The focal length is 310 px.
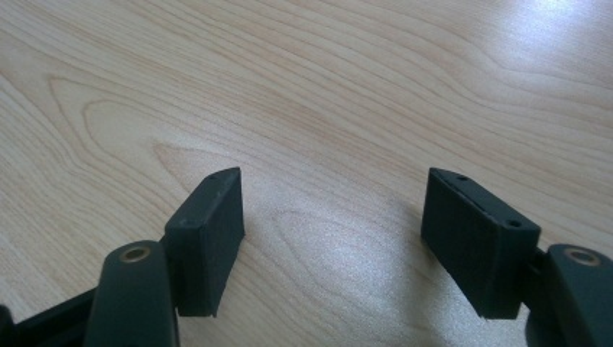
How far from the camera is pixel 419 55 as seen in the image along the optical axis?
0.493 ft

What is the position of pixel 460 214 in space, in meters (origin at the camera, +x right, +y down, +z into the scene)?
(0.037, 0.010, 0.075)

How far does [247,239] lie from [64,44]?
5.62 inches

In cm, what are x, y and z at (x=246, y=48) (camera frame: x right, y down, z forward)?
(-2.9, -6.2, 15.3)

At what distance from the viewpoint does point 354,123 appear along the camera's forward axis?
0.13 meters

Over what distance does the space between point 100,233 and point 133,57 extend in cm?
9.0

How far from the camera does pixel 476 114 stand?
0.13 metres

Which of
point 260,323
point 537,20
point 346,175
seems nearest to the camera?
point 260,323

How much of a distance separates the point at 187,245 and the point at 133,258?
0.036ft

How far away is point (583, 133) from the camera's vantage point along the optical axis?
0.13 metres

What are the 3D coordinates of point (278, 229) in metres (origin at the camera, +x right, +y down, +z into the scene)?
(-0.009, 0.019, 0.107)

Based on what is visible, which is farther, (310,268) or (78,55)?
(78,55)

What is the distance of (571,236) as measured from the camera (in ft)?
0.35

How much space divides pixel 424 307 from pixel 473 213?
0.04 m

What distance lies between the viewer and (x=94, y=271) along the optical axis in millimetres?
100

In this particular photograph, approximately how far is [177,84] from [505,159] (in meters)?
0.14

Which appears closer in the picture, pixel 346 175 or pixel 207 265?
pixel 207 265

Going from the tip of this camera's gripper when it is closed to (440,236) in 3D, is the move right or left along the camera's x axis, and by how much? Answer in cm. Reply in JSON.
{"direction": "right", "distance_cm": 2.7}

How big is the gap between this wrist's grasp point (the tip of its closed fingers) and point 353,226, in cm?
1.3

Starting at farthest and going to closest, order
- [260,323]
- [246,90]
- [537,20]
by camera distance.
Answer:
[537,20] > [246,90] > [260,323]

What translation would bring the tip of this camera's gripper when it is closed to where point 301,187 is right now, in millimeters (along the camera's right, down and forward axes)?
(-10, -3, 3)

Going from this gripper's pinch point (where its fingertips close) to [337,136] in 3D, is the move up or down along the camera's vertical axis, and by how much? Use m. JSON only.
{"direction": "up", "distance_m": 0.023}

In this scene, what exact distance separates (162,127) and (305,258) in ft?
0.26

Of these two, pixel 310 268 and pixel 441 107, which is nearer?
pixel 310 268

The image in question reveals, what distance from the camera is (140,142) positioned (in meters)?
0.12

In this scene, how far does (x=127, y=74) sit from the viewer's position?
0.475 feet

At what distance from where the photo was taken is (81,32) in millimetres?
160
